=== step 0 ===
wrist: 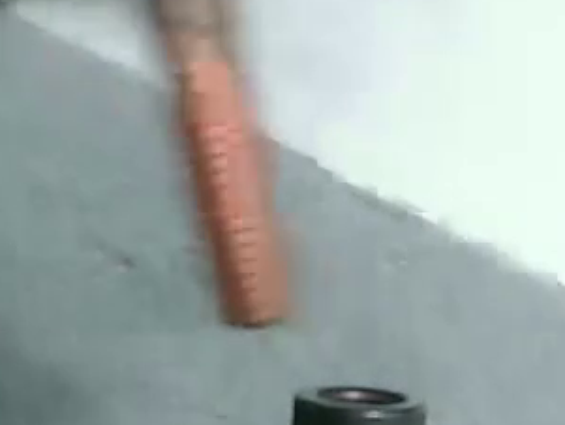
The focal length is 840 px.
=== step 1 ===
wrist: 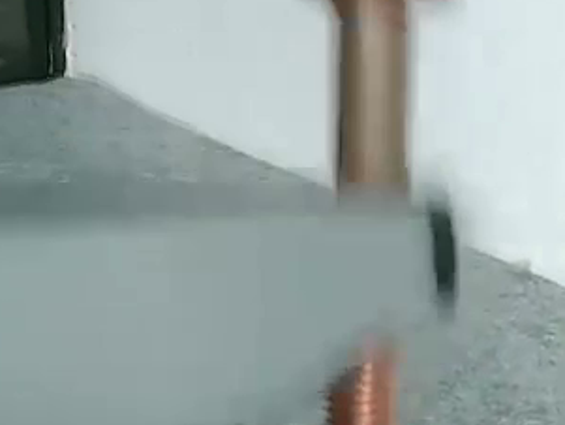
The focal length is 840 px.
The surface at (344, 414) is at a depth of 10.9 centimetres.
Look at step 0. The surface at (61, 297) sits 38.4 centimetres from the camera.
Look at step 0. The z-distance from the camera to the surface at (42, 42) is 68.9 centimetres.
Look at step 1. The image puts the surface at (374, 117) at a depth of 12.9 centimetres.
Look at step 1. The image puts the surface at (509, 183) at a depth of 50.9 centimetres.
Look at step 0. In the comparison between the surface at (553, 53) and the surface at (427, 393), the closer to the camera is the surface at (427, 393).
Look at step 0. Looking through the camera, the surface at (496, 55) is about 46.4 centimetres away.
